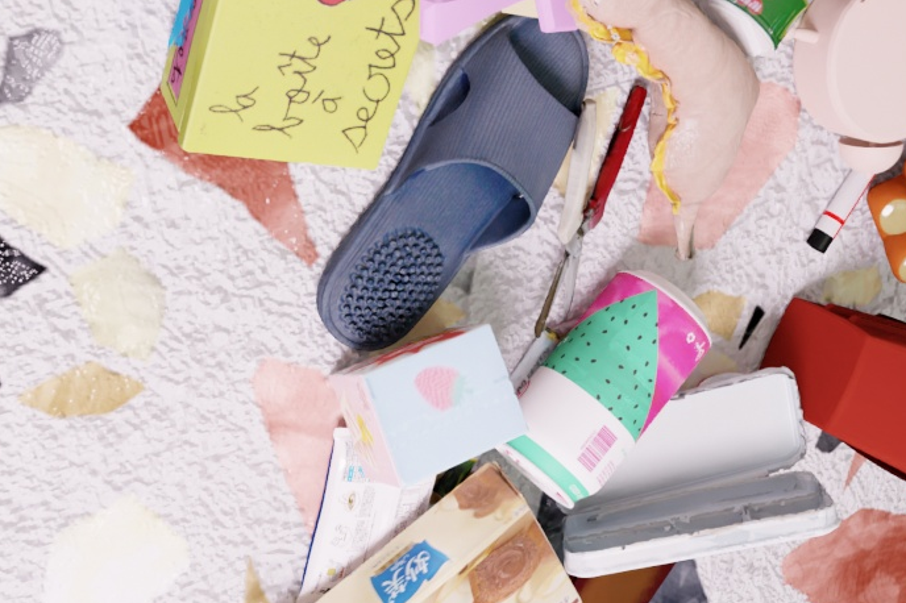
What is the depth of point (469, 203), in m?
0.752
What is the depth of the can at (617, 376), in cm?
87.7
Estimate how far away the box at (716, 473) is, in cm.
90.6
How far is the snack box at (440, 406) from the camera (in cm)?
79.7
